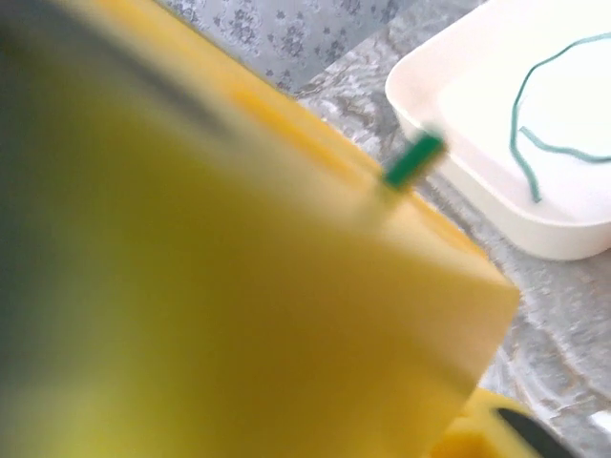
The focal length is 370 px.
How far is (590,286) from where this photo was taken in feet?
0.928

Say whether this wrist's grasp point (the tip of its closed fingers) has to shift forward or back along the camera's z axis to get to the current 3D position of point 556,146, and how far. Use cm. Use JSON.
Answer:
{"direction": "forward", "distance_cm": 25.3}

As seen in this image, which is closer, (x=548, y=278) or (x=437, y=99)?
(x=548, y=278)

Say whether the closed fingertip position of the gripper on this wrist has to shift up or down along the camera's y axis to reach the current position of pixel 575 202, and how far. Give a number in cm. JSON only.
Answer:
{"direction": "up", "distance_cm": 5.8}

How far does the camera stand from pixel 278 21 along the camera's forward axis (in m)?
0.559

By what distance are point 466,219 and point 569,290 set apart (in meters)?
0.101

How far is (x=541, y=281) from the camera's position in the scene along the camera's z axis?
298 millimetres

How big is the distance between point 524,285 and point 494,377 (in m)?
0.079

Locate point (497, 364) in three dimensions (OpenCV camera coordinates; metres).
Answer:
(0.146, 0.103, 0.282)

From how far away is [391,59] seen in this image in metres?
0.515

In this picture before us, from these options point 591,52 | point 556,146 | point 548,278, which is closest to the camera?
point 548,278

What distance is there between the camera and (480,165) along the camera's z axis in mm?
370

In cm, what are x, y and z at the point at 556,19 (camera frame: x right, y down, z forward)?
(27.8, -23.5, 41.2)

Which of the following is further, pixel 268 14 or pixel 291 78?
pixel 291 78

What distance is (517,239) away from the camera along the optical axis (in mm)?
296

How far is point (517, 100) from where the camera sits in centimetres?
38.5

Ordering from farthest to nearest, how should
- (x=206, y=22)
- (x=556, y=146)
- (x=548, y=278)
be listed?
(x=206, y=22)
(x=556, y=146)
(x=548, y=278)

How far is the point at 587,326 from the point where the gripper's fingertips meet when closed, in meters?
0.274

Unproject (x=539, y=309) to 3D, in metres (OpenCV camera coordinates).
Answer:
(0.182, 0.063, 0.289)

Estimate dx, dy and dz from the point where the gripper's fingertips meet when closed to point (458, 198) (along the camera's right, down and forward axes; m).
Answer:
(0.148, -0.065, 0.273)

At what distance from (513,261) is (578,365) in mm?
89

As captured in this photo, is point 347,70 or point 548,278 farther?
point 347,70

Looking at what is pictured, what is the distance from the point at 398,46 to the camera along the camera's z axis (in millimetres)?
524

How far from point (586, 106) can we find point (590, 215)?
4.90 inches

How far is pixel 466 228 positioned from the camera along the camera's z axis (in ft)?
1.139

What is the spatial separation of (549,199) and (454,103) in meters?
0.161

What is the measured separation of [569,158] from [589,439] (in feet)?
0.751
